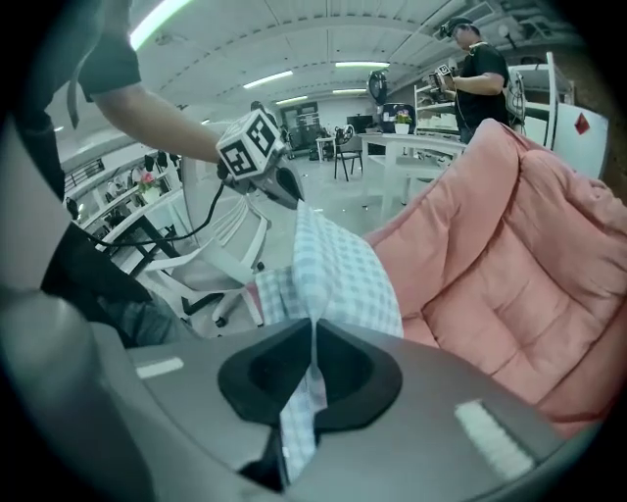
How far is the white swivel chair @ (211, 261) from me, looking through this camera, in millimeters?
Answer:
412 mm
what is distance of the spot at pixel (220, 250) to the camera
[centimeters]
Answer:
43.9 cm
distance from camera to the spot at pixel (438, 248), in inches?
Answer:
9.3 in
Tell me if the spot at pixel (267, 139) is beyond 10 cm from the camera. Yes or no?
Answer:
Yes
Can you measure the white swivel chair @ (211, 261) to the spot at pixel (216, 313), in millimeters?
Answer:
567 mm
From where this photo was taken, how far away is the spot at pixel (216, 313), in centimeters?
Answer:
74.9 cm
